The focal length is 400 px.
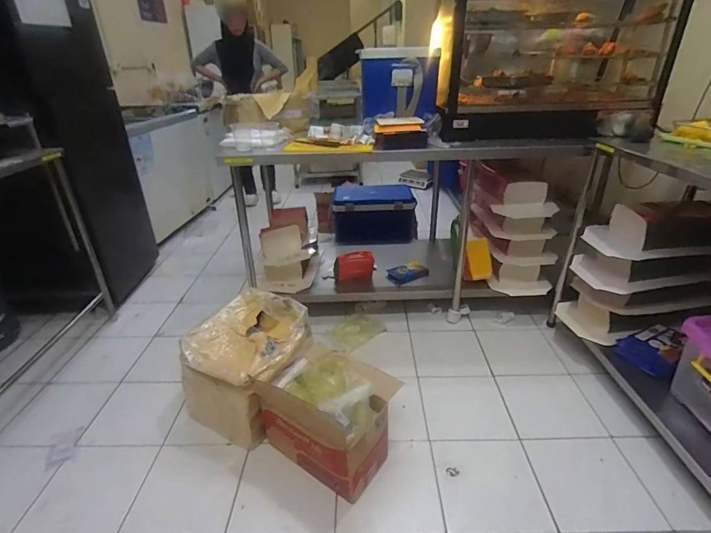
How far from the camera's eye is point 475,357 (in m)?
1.643

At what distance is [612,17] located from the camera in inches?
58.90

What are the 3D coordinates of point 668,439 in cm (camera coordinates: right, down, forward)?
(91.8, 50.9, 118.2)

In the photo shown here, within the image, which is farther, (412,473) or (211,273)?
(211,273)

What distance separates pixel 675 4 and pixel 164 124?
2454 mm

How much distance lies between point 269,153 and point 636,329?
145.7 centimetres

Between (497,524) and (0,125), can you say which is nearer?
(497,524)

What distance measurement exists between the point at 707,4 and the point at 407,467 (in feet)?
7.718

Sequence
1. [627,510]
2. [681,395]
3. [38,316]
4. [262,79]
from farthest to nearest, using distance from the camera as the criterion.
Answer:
[262,79] → [38,316] → [681,395] → [627,510]

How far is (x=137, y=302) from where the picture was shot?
2011mm

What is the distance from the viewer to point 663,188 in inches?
79.21

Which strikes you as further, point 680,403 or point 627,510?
point 680,403

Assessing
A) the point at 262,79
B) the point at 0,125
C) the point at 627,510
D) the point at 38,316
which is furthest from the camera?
the point at 262,79

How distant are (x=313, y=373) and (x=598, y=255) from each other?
1.155 meters

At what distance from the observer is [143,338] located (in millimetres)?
1783

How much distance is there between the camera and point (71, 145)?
5.104 ft

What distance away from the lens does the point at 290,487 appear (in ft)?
4.106

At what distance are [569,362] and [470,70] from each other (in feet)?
3.848

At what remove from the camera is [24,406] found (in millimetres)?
1517

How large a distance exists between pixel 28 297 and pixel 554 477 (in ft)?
7.368

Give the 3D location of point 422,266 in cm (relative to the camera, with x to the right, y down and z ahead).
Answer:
(31.0, 0.1, 187.2)

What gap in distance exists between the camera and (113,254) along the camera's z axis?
1.901 m

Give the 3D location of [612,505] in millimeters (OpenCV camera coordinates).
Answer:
(689, 640, 1078)
